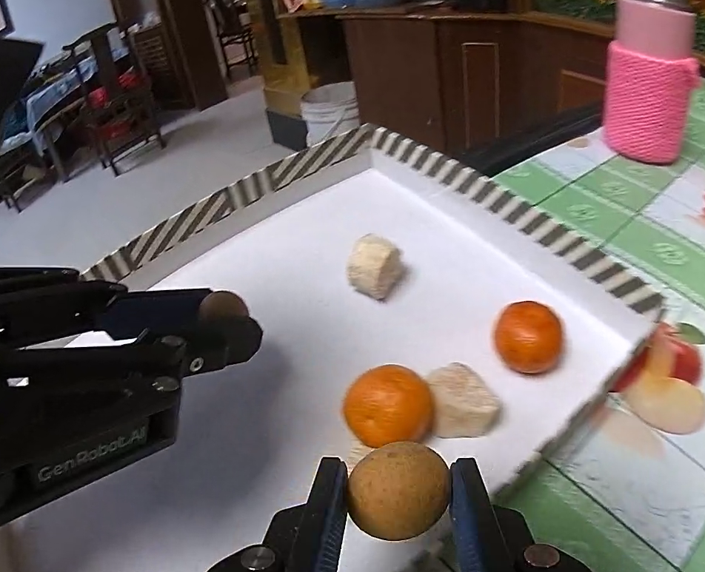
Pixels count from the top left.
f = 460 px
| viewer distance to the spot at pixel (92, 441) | 3.5 in |
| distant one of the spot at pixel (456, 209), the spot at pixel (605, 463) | the spot at pixel (456, 209) |
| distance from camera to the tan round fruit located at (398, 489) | 4.0 in |
